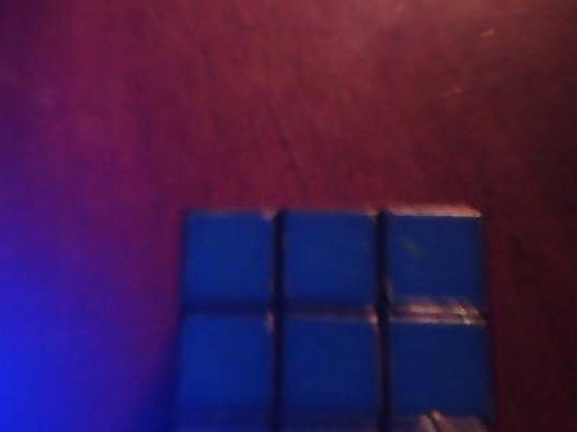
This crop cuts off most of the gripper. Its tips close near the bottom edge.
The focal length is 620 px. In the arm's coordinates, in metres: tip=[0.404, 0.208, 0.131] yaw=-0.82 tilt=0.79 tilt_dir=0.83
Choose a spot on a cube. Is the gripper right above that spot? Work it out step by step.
Cube: at (331, 349)
Going straight down, the gripper lands at: (196, 410)
Error right in the image ~ 0.024 m
Error up in the image ~ 0.011 m
Image right, in the arm's axes = (cos(yaw), sin(yaw)) = (cos(-0.82), sin(-0.82)) = (0.682, -0.731)
Image up, in the arm's axes = (-sin(yaw), cos(yaw)) = (0.731, 0.682)
Move = error right * image right + error up * image up = 0.024 * (0.682, -0.731) + 0.011 * (0.731, 0.682) = (0.024, -0.010) m
Goal = tip + move = (0.404, 0.208) + (0.024, -0.010) = (0.428, 0.198) m
Distance to move = sqrt(0.024**2 + (-0.010)**2) = 0.026 m
Lined up (within 0.02 m)? 0.026 >= 0.02, so no
